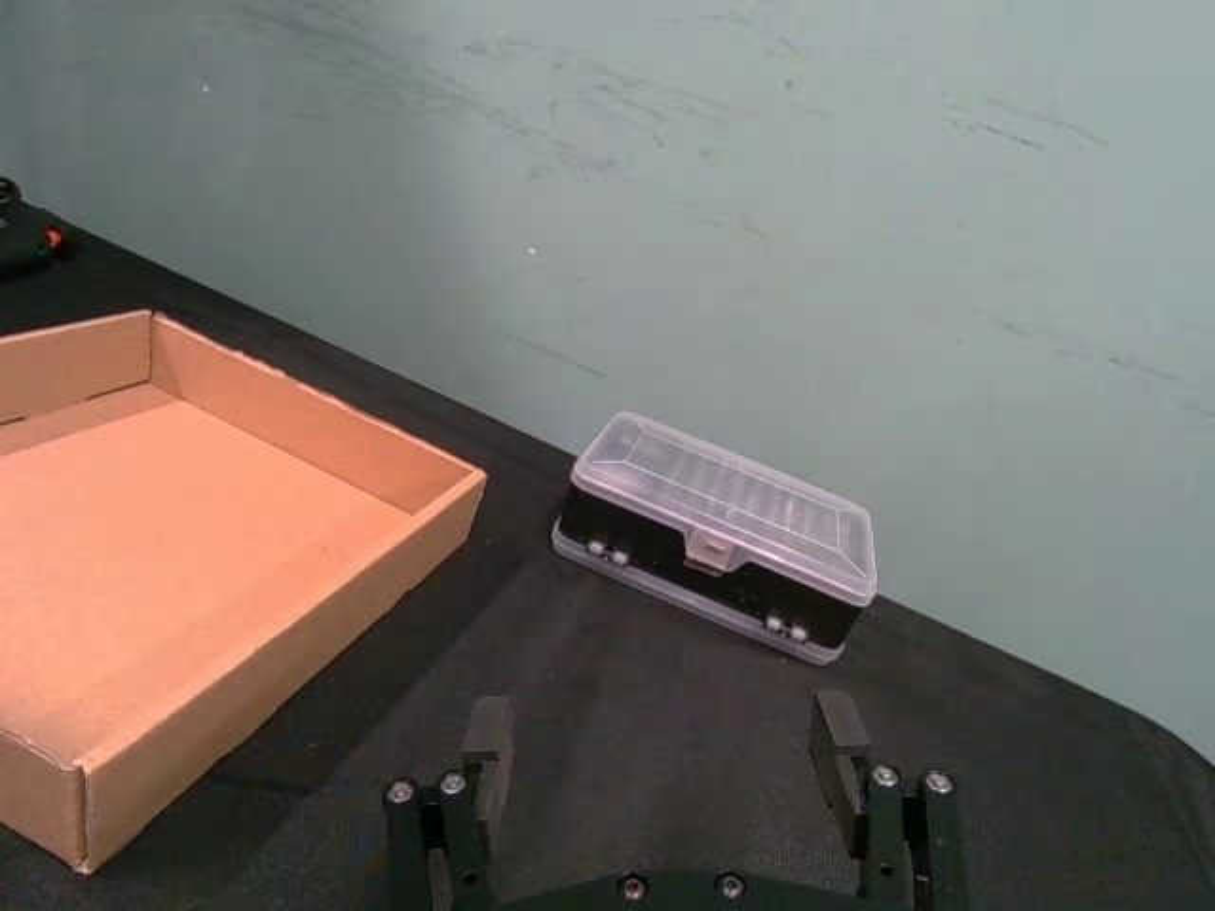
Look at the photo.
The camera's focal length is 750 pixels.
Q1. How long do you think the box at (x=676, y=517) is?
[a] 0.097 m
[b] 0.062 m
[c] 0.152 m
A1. c

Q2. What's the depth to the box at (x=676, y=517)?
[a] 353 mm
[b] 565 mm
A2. a

